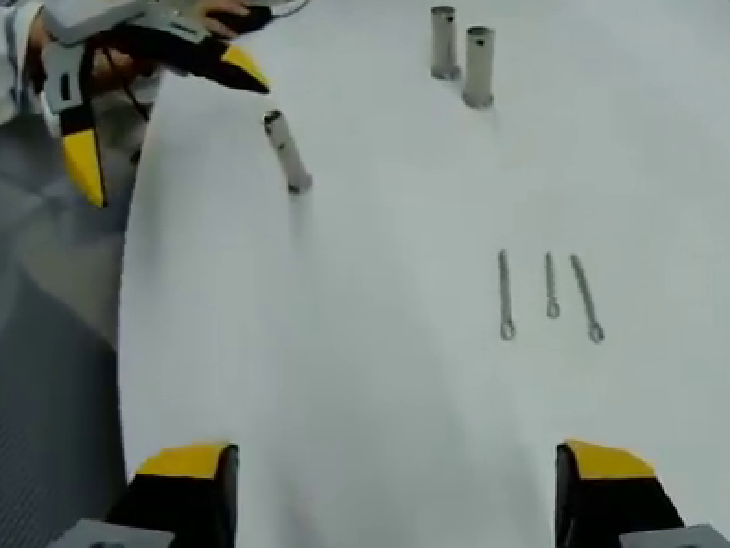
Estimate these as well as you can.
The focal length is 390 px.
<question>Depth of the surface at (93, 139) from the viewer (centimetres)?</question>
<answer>17.7 centimetres</answer>
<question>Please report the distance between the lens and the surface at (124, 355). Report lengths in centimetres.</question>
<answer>22.5 centimetres</answer>
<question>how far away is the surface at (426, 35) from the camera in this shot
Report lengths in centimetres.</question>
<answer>34.7 centimetres</answer>
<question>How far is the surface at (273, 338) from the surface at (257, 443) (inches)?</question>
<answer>2.3 inches</answer>
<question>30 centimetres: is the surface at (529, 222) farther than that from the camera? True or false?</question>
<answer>False</answer>
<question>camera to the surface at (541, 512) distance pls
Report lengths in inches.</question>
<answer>5.7 inches</answer>
